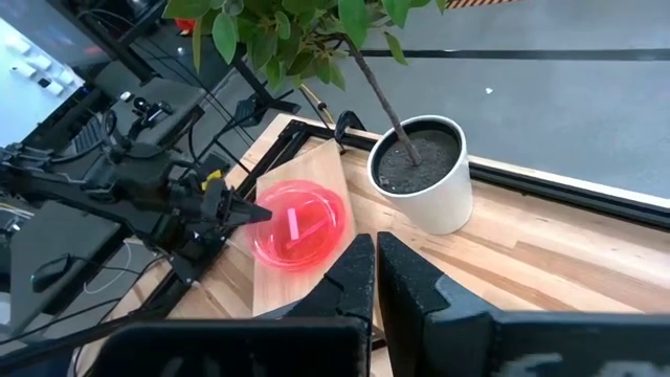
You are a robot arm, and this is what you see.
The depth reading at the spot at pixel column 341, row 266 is 7.9 cm.
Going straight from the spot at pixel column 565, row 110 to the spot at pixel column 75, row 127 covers 335.2 cm.
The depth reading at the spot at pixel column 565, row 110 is 153.4 cm.
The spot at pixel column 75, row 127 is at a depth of 268.4 cm.
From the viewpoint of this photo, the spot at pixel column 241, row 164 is 87.0 cm away.
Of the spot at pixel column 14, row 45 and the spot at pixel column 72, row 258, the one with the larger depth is the spot at pixel column 14, row 45.
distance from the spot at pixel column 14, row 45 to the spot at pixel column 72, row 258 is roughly 239.7 cm
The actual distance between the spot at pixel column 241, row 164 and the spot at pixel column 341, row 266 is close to 83.6 cm.
